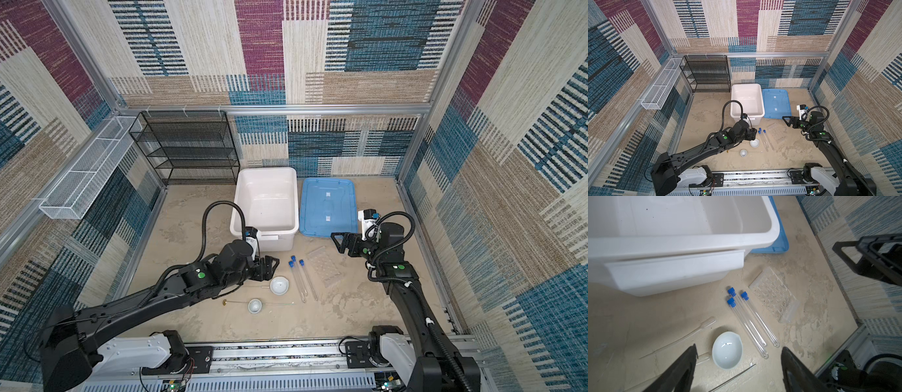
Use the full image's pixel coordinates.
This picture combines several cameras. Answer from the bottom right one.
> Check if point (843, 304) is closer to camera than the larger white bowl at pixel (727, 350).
no
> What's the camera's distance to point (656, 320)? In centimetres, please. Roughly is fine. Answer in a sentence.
Point (656, 320) has a depth from the camera of 21 centimetres.
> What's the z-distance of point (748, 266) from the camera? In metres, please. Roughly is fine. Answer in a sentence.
The estimated depth of point (748, 266) from the camera is 0.33 metres.
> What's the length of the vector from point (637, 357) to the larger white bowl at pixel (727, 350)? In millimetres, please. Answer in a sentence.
The vector from point (637, 357) to the larger white bowl at pixel (727, 350) has a length of 154 millimetres.
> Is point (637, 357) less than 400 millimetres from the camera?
yes
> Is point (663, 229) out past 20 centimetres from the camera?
yes
